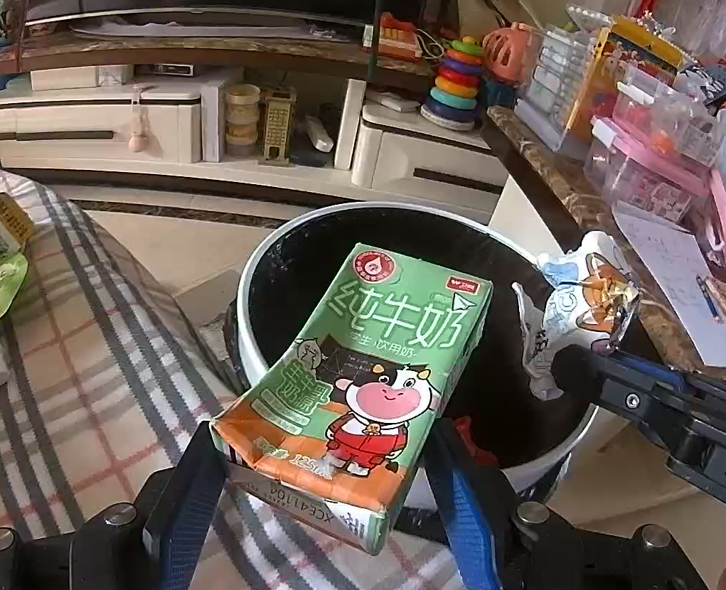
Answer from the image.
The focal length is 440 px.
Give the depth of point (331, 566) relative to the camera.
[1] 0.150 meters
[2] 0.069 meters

[1]

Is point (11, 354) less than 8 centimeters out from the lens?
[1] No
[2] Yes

[1]

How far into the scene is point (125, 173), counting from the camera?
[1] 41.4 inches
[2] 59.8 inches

[1]

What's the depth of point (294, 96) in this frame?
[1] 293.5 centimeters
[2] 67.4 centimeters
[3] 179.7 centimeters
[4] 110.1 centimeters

[4]

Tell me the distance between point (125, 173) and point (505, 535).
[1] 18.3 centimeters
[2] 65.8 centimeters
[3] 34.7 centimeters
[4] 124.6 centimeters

[4]

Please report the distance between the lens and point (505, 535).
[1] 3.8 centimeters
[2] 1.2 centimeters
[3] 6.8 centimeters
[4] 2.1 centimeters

[3]

